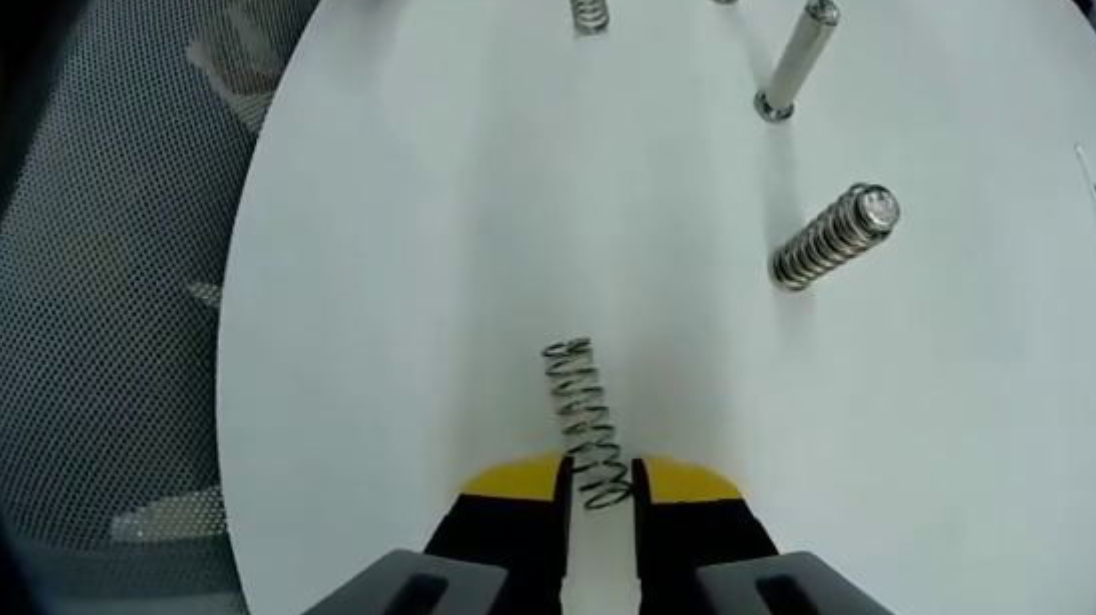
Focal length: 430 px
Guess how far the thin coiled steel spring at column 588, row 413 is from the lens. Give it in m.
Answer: The depth is 0.128 m.
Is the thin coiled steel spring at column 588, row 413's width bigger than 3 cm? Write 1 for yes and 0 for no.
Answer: 0
